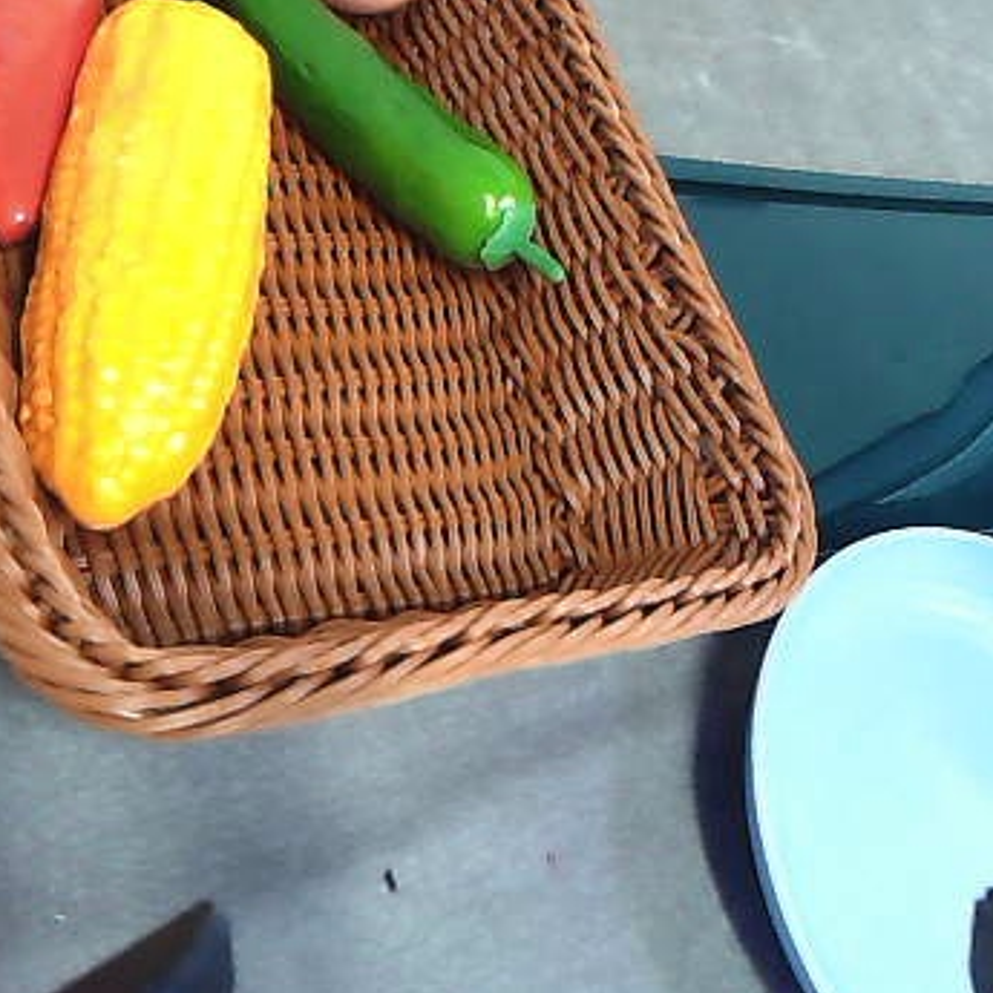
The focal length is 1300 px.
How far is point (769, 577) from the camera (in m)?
0.316
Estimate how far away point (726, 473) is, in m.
0.336
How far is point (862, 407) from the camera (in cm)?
46.1
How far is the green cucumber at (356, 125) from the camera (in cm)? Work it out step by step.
Physical size ≈ 3.1 cm
Endpoints: (329, 156), (404, 73)
Apparent size = √((404 − 329)² + (156 − 73)²) = 112 px
Distance = focal length × physical size ÷ apparent size = 1300 × 3.1 ÷ 112 = 36.0 cm
